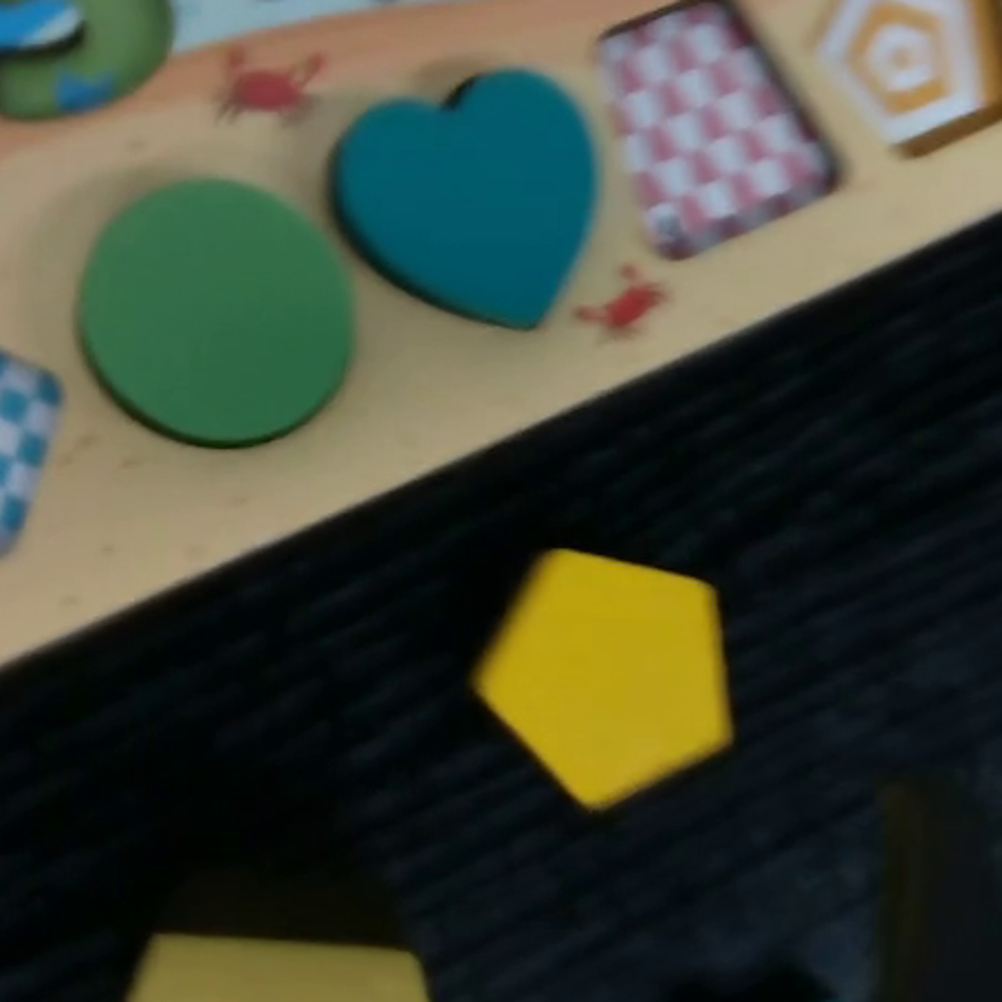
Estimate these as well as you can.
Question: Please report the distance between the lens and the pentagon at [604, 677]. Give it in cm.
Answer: 19 cm.

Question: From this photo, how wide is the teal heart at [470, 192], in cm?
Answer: 3 cm.

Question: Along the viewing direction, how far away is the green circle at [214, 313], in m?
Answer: 0.17 m.

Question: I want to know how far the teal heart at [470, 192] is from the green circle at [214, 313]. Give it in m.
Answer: 0.04 m.

